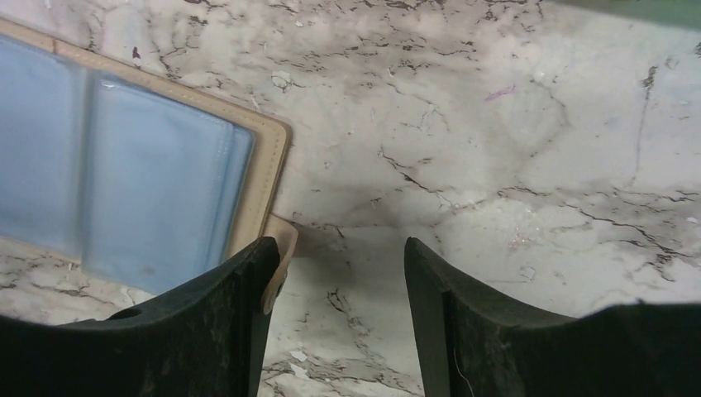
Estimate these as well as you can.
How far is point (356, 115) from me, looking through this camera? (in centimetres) Around 14.1 cm
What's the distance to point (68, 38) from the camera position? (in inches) Around 5.7 in
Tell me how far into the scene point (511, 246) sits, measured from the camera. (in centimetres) Around 15.0 cm
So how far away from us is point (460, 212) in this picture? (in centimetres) Around 14.8 cm
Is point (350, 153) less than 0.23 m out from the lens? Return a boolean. True
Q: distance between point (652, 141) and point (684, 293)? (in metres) Around 0.068 m
